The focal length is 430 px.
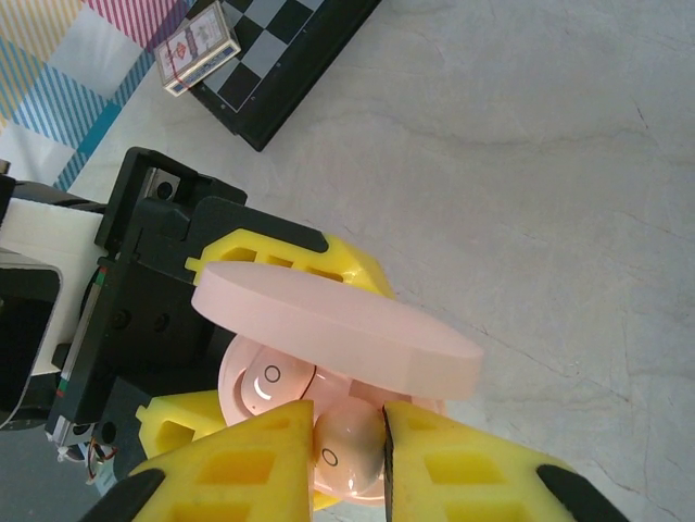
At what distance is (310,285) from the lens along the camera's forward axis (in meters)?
0.087

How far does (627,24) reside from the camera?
0.322 metres

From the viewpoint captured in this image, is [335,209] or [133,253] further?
[335,209]

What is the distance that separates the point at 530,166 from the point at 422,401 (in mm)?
288

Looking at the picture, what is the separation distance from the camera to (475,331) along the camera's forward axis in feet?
1.066

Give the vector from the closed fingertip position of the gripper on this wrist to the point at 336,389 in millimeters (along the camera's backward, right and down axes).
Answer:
(-6, -3, -6)

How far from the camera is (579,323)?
11.68 inches

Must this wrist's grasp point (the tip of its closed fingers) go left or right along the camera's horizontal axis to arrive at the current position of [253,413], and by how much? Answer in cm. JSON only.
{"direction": "left", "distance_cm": 2.4}

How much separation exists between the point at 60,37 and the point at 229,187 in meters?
0.534

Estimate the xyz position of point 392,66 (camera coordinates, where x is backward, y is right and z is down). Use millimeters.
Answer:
(-402, 47, -185)

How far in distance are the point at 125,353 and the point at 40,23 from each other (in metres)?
0.560

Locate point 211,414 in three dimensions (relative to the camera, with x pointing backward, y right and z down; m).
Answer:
(-0.117, -0.036, 0.042)

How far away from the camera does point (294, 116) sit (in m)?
0.439

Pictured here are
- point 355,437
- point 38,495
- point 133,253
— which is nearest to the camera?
point 355,437

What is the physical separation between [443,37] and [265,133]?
0.192m

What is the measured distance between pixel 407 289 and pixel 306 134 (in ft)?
0.628

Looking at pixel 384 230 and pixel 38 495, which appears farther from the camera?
pixel 38 495

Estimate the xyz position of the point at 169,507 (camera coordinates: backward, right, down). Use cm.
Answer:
(-5.6, -2.3, 3.2)

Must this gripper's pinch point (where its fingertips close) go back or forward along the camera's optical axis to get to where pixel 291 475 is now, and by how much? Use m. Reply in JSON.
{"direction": "back", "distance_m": 0.030}

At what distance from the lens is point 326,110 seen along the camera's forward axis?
424mm

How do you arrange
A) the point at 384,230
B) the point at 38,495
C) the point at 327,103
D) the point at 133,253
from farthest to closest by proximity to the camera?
the point at 38,495 → the point at 327,103 → the point at 384,230 → the point at 133,253

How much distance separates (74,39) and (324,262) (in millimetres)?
600

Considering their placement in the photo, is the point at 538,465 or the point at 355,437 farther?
the point at 355,437

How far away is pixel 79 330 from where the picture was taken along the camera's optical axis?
0.130 meters

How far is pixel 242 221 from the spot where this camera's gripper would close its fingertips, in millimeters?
60

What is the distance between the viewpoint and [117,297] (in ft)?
0.407

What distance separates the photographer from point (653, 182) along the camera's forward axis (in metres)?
0.294
